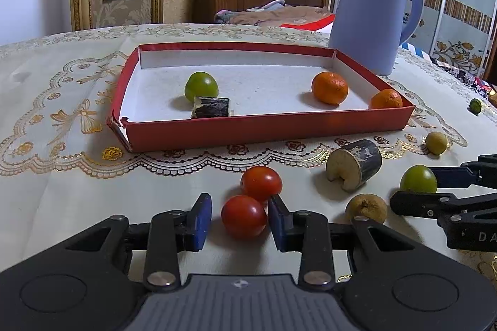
<question>How broad is the red tomato at <243, 215>?
(1) 2.3 cm (2) 1.1 cm</question>
<answer>1</answer>
<question>Of the two, the tall blue kettle and the green fruit at <200, 85>, which is closest to the camera?
(1) the tall blue kettle (2) the green fruit</question>
<answer>2</answer>
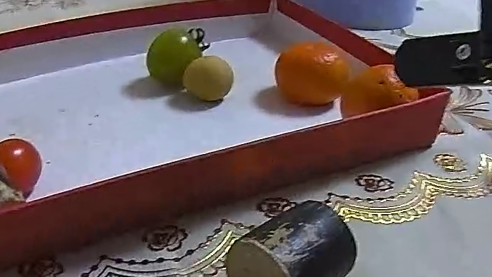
<question>How broad is the small green fruit at <207, 77>?
(1) 5.9 cm (2) 1.5 cm (3) 11.7 cm (4) 3.0 cm</question>
<answer>4</answer>
